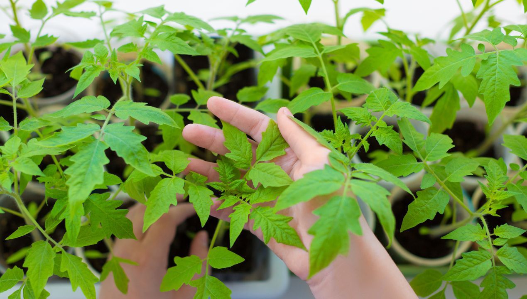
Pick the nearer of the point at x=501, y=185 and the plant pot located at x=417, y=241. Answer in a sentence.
Of the point at x=501, y=185 and the plant pot located at x=417, y=241, the camera is closer to the point at x=501, y=185.

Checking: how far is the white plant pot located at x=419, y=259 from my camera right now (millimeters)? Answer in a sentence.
The z-distance from the camera to the white plant pot located at x=419, y=259 is 439 millimetres.

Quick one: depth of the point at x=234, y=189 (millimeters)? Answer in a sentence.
The camera is separated from the point at x=234, y=189 by 297 millimetres.

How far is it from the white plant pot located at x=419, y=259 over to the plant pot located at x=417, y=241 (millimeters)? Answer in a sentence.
The distance separating the white plant pot located at x=419, y=259 and the plant pot located at x=417, y=241 is roughly 41 millimetres.

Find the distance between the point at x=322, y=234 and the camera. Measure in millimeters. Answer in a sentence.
The point at x=322, y=234 is at a depth of 217 millimetres.

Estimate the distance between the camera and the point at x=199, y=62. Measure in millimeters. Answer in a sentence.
The estimated depth of the point at x=199, y=62 from the camera is 547 millimetres.

